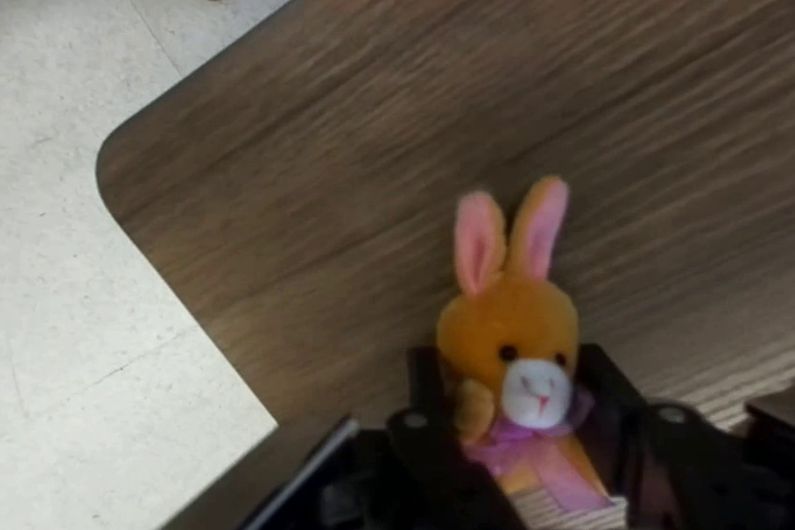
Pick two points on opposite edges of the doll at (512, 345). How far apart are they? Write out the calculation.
True span: about 7.3 cm
Endpoints: (493, 198), (532, 487)
Apparent span = sqrt((532 - 493)^2 + (487 - 198)^2) = 292 px
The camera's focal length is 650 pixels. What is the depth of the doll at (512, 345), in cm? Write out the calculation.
Depth = focal length * true span / apparent span = 650 * 7.3 / 292 = 16.2 cm
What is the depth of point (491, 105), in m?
0.16
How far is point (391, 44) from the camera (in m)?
0.16
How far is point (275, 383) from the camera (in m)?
0.20
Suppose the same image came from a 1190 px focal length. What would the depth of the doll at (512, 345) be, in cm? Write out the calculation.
Depth = focal length * true span / apparent span = 1190 * 7.3 / 292 = 29.8 cm
